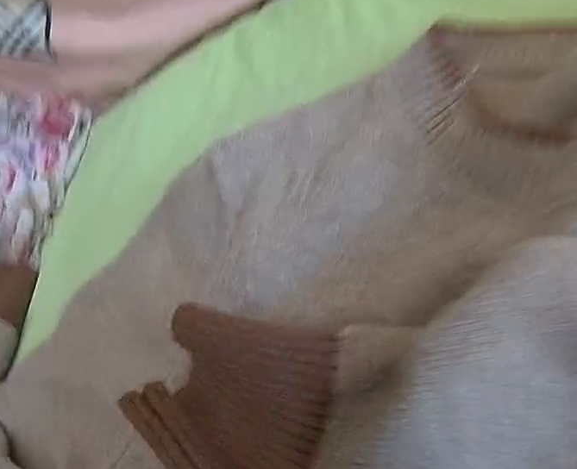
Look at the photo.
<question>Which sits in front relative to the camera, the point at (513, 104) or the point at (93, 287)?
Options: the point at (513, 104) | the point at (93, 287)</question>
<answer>the point at (513, 104)</answer>
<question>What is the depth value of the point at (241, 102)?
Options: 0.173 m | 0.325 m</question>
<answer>0.325 m</answer>
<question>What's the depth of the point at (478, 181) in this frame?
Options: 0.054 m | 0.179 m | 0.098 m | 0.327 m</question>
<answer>0.179 m</answer>
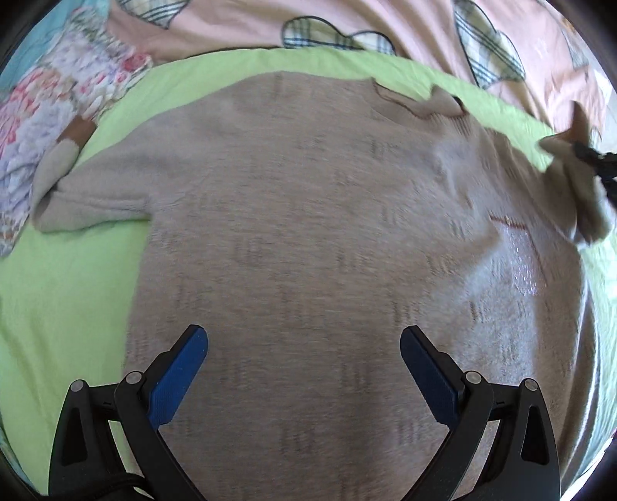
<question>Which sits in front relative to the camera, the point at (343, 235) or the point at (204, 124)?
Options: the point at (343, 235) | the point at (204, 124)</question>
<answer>the point at (343, 235)</answer>
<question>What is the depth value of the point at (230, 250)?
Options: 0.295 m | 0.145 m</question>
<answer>0.145 m</answer>
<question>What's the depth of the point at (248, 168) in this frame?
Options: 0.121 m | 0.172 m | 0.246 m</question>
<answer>0.172 m</answer>
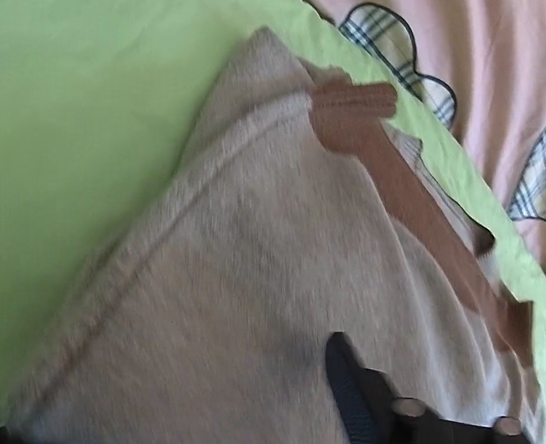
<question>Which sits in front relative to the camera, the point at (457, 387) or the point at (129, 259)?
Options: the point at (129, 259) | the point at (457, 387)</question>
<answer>the point at (129, 259)</answer>
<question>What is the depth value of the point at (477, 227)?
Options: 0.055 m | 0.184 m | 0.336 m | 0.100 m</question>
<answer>0.336 m</answer>
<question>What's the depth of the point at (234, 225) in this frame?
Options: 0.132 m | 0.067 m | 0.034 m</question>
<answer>0.132 m</answer>
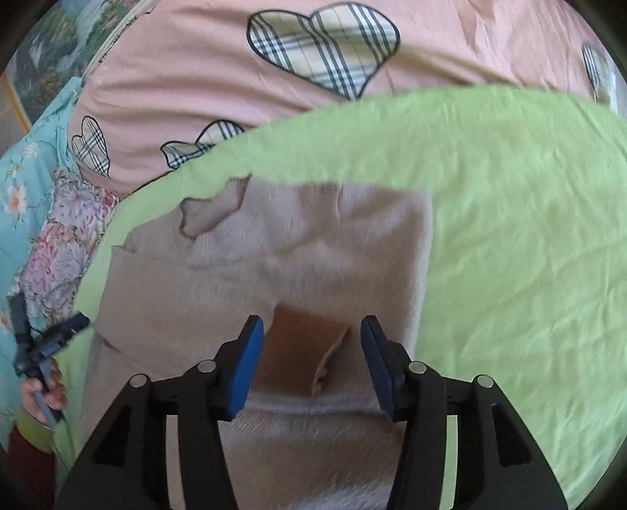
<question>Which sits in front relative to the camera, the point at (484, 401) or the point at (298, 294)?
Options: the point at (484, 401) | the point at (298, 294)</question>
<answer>the point at (484, 401)</answer>
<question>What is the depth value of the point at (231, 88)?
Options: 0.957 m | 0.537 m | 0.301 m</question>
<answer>0.301 m</answer>
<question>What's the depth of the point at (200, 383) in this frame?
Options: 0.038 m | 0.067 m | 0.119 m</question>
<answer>0.067 m</answer>
